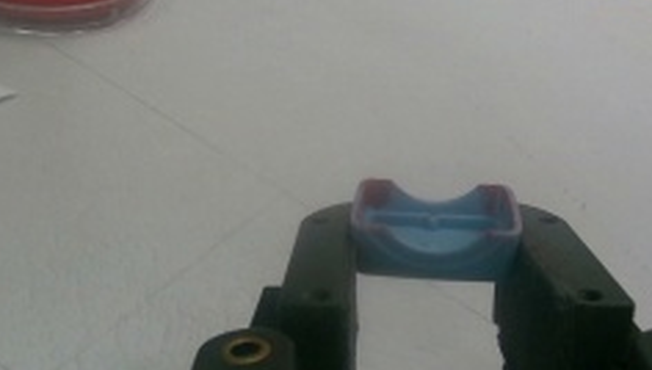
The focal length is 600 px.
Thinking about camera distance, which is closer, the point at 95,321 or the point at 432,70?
the point at 95,321

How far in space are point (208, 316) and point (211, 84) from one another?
10.7cm

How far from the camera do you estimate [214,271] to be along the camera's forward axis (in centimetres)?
17.3

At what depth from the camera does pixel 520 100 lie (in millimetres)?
258

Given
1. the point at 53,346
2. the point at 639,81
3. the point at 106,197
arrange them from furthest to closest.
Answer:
the point at 639,81, the point at 106,197, the point at 53,346

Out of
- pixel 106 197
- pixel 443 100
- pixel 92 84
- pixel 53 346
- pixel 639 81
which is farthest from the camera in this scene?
pixel 639 81

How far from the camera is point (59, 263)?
0.169m

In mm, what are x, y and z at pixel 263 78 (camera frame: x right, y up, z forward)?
(-24, 42, 246)

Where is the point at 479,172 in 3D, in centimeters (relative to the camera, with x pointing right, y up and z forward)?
(5.7, 0.5, 21.9)

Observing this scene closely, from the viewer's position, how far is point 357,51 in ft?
0.885

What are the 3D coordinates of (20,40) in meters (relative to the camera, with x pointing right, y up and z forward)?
(-0.117, 0.055, 0.244)

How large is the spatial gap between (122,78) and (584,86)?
200mm

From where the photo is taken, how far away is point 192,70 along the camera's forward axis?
244mm

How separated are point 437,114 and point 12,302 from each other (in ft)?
0.533

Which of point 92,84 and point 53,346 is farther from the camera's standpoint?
point 92,84

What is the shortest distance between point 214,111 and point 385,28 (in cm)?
10.4

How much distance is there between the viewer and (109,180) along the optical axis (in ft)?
0.636

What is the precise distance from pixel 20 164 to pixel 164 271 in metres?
0.063

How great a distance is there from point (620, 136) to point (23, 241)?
0.225 metres

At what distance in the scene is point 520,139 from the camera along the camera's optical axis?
237 mm

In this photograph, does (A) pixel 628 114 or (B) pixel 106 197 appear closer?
(B) pixel 106 197

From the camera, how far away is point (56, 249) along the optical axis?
172 millimetres

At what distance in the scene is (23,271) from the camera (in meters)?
0.166
